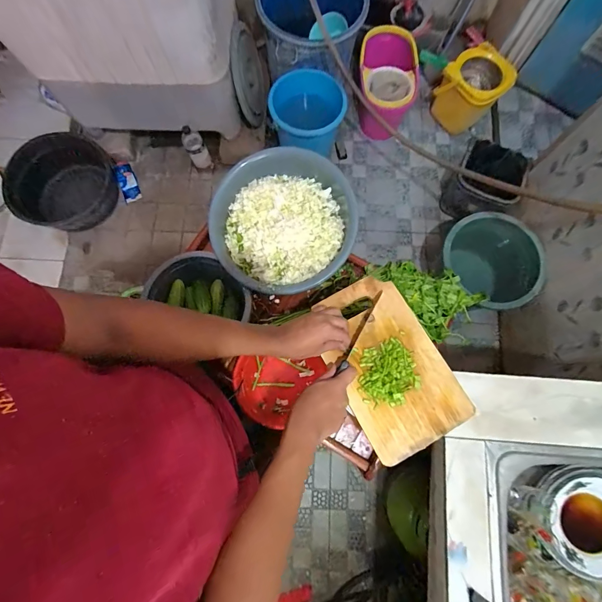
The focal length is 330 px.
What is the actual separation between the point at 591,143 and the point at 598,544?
42.53 inches

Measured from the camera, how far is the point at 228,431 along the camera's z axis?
436 millimetres

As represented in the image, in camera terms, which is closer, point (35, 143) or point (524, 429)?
point (524, 429)

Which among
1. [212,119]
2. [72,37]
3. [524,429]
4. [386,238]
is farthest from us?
[386,238]

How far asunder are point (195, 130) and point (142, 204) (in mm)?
413

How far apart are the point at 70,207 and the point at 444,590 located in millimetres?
1673

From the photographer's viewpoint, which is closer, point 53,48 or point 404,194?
point 53,48

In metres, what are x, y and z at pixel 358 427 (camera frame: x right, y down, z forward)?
(0.129, 0.284, 0.745)

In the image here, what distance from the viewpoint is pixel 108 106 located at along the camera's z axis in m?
1.282

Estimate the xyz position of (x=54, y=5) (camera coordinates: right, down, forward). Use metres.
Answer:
(-0.703, -0.844, 0.950)

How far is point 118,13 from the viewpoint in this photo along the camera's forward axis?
37.00 inches

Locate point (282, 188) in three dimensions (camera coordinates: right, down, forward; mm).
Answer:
(-40, -248, 736)

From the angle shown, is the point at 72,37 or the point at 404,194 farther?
the point at 404,194

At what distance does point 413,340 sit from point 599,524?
22.44 inches

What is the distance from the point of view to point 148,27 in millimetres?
980

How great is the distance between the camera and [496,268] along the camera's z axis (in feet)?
4.033

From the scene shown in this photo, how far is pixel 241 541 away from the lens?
1.136ft

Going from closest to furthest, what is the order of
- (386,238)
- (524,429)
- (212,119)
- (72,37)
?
(524,429) < (72,37) < (212,119) < (386,238)

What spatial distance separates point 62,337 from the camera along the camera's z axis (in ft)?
1.056

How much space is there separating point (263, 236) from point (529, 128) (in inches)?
62.12

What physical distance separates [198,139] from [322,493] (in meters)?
1.524

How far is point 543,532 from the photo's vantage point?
2.158 ft

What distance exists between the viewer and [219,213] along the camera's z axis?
0.719 metres
